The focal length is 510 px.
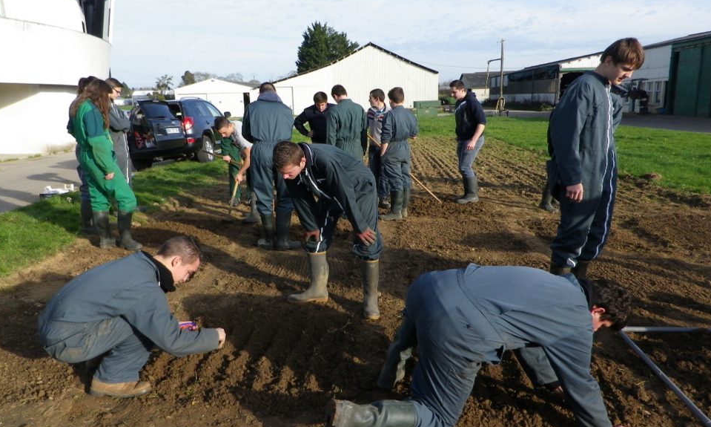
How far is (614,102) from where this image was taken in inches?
168

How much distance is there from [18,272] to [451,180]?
7.49m

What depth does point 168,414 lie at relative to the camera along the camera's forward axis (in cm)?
306

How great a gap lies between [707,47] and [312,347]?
33818mm

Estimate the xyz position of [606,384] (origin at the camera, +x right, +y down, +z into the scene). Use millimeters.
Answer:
(1632, 1107, 3309)

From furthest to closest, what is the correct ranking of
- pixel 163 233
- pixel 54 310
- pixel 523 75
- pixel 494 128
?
pixel 523 75, pixel 494 128, pixel 163 233, pixel 54 310

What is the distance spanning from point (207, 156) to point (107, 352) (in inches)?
400

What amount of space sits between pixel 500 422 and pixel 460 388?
570 millimetres

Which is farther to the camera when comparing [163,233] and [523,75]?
[523,75]

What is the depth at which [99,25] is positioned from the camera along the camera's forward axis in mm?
21099

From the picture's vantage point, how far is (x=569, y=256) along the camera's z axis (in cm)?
407

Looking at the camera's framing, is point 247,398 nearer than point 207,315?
Yes

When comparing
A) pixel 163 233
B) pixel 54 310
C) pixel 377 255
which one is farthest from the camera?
pixel 163 233

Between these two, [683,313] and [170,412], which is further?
[683,313]

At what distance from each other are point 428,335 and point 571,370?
747 millimetres

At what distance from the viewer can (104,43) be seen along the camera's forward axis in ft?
61.9

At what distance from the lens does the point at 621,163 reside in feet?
36.1

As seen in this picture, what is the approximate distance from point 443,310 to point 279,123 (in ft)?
12.9

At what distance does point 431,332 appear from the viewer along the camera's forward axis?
2.53 meters

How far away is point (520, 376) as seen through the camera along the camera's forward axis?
134 inches

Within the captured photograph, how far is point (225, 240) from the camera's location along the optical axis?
644 centimetres

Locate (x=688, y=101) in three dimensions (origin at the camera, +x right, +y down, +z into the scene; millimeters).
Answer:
(20119, -6769, 30806)

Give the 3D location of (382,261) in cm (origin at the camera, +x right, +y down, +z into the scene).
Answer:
(29, 52, 557)
